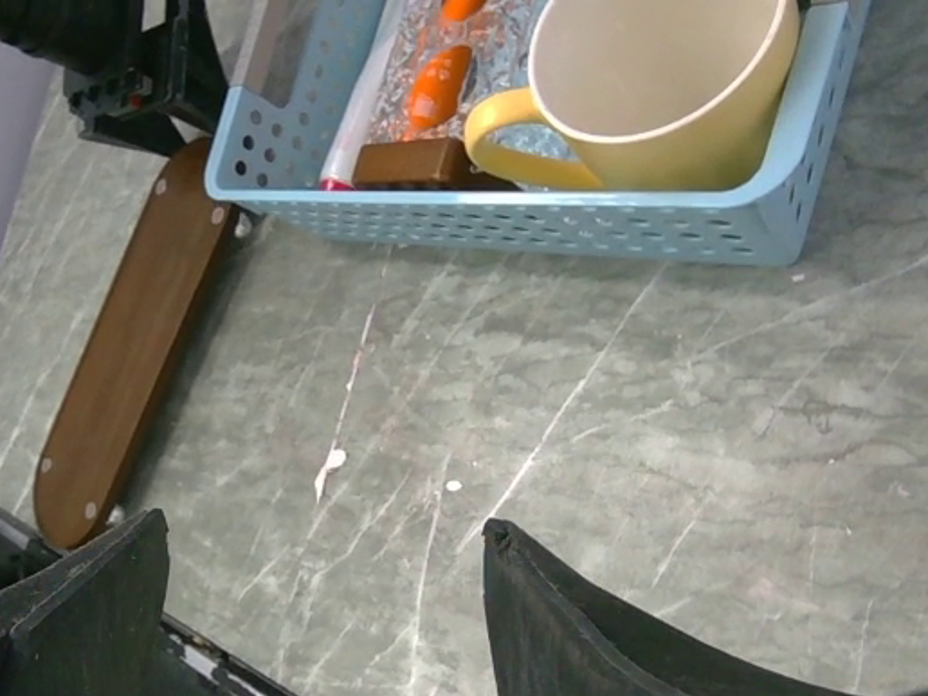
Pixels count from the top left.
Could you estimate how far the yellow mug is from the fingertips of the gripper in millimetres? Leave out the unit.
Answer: 253
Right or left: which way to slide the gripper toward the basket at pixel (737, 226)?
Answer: right
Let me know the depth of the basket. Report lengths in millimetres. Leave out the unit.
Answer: 265
